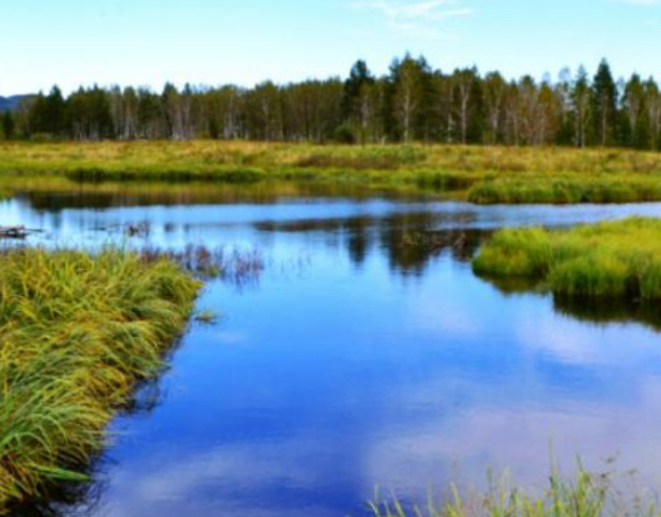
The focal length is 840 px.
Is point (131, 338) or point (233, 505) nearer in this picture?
point (233, 505)

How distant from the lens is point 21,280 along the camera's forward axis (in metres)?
15.2

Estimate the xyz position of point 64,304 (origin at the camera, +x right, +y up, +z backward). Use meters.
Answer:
(-4.58, -0.80, -14.47)

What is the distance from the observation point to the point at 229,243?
3311cm

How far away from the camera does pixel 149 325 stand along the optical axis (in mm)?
16433

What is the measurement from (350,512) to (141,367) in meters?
6.59

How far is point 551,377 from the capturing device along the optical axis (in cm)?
1573

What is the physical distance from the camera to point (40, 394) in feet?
36.1

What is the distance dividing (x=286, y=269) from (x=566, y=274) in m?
9.11

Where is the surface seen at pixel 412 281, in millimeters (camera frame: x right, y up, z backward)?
(2507, -707, -25737)

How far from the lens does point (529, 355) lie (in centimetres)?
1729

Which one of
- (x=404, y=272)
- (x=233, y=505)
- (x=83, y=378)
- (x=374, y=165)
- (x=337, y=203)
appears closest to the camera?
(x=233, y=505)

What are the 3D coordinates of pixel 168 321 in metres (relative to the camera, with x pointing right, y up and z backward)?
(-3.48, -1.34, -18.01)

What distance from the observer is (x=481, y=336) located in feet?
62.3

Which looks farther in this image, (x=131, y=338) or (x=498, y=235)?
(x=498, y=235)

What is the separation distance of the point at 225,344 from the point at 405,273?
10444mm

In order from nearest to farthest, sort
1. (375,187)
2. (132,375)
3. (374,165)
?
1. (132,375)
2. (375,187)
3. (374,165)

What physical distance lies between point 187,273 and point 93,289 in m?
8.23

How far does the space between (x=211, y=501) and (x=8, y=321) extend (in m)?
5.20

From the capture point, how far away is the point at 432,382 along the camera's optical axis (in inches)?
599

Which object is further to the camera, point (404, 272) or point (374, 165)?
point (374, 165)

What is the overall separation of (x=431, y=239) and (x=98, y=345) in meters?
22.7

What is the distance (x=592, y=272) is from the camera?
22774 mm
